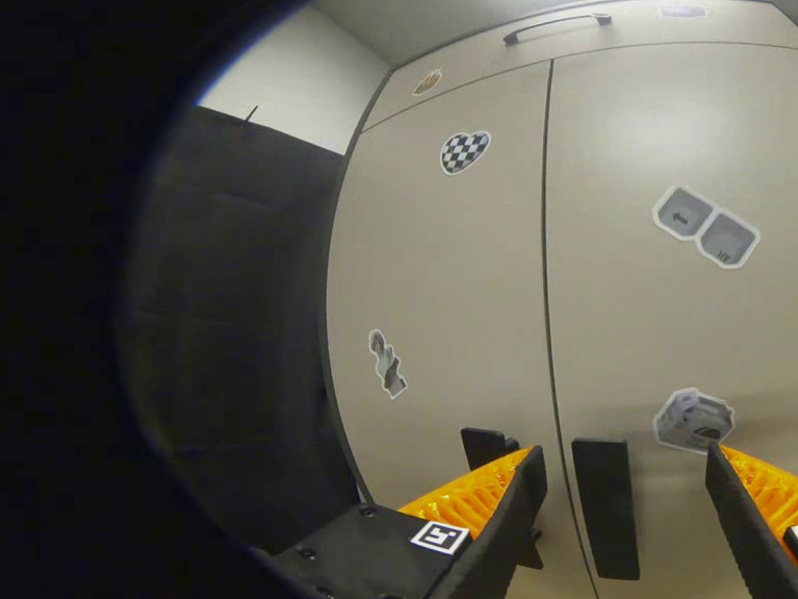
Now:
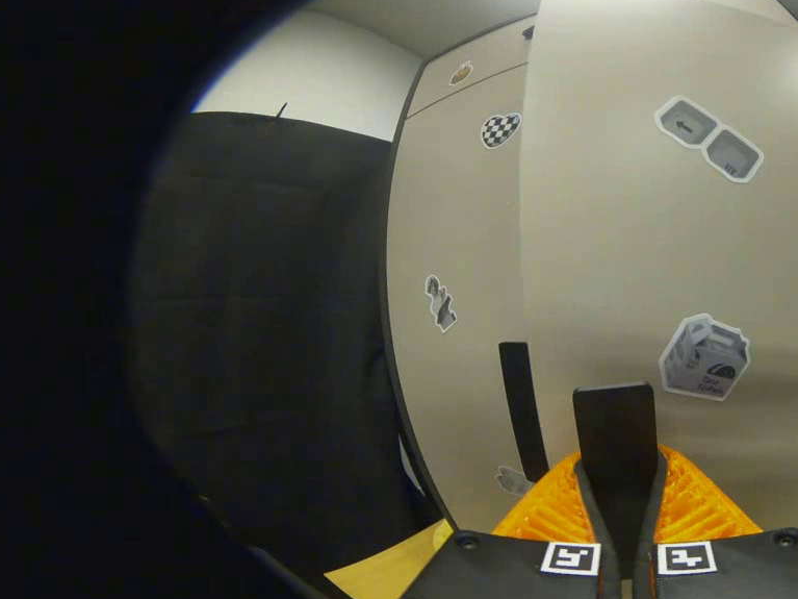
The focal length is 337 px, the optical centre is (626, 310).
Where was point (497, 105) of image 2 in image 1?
[465, 122]
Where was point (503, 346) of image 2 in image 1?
[466, 432]
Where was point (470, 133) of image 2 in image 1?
[430, 154]
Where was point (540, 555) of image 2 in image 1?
on the gripper
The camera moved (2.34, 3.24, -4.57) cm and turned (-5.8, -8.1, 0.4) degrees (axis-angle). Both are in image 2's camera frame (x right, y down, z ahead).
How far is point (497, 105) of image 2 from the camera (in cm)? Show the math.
Match in image 1: (465, 122)
Lens distortion: too large to triangulate
Depth: about 26.4 cm
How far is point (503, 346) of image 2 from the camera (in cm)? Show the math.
Match in image 1: (466, 432)
Lens distortion: too large to triangulate
Depth: about 26.2 cm
